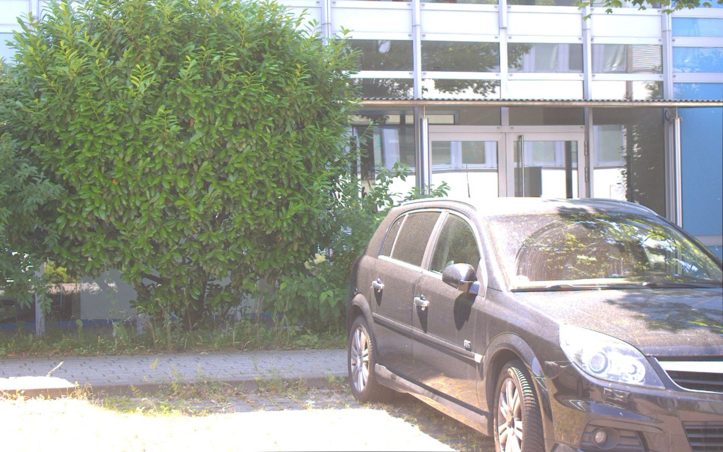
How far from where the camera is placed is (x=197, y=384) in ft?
32.5

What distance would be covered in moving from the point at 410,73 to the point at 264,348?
7759mm

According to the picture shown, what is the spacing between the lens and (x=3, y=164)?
11.2m

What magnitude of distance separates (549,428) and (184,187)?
19.6 ft

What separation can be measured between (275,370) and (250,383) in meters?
0.75

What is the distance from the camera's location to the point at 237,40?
12007mm

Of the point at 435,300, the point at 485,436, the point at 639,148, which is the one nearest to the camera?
the point at 485,436

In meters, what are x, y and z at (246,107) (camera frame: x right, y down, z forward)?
(-1.01, -1.02, 11.55)

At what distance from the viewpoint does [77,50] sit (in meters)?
11.8

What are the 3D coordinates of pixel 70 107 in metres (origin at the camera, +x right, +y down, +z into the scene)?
(-2.56, -1.00, 11.46)

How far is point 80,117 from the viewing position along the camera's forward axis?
37.6 ft

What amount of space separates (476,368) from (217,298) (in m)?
6.22

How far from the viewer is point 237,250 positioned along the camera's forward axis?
12437 mm

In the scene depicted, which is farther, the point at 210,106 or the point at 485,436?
the point at 210,106

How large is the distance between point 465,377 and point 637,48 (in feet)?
36.4

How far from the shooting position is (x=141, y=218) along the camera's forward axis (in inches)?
458

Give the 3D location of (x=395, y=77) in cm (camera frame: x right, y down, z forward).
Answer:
(47, -182, 1651)

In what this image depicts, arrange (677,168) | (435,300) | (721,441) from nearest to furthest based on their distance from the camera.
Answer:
(721,441) → (435,300) → (677,168)

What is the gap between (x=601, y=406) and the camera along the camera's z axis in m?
5.90

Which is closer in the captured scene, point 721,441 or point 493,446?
point 721,441

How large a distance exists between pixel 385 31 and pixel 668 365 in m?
11.1

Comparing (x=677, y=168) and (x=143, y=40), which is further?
(x=677, y=168)

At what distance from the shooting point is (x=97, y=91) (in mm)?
11450
